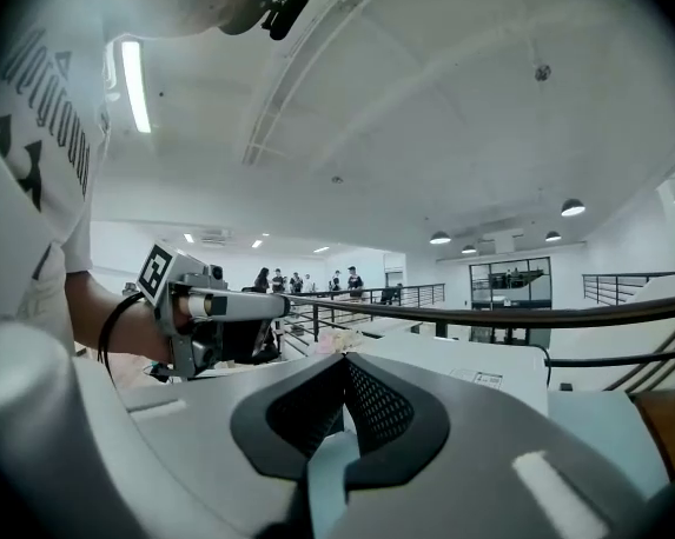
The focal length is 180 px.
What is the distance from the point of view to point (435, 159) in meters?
2.89

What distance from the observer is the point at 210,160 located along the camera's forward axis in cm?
247.0

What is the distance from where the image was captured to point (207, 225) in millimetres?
2680

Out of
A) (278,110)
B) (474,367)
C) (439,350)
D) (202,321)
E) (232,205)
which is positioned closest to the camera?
(202,321)

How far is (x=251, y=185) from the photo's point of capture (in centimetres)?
295.0

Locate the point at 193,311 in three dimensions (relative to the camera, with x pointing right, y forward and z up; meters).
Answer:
(-0.170, 0.178, -0.049)

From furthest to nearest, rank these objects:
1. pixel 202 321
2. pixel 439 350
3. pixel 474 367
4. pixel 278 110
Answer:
pixel 278 110 > pixel 439 350 > pixel 474 367 > pixel 202 321

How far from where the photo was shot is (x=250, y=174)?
113.71 inches

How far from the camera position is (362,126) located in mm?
2309

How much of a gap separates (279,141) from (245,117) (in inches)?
30.83

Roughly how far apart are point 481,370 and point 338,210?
13.302ft

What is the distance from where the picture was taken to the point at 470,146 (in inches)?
93.96

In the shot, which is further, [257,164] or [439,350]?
[257,164]

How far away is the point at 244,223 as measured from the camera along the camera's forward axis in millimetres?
3022

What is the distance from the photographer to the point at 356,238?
4.42 metres

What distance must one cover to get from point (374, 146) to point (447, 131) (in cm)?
129.0

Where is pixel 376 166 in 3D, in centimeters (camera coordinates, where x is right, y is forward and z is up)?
(76.3, 322.0, 207.4)

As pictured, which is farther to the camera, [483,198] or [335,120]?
[483,198]

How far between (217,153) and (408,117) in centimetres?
321.9

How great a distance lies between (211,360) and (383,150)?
11.791 feet

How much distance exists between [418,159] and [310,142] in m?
2.07

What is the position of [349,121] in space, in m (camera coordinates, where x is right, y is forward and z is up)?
(0.151, 2.227, 2.240)

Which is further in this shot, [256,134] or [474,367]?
[256,134]
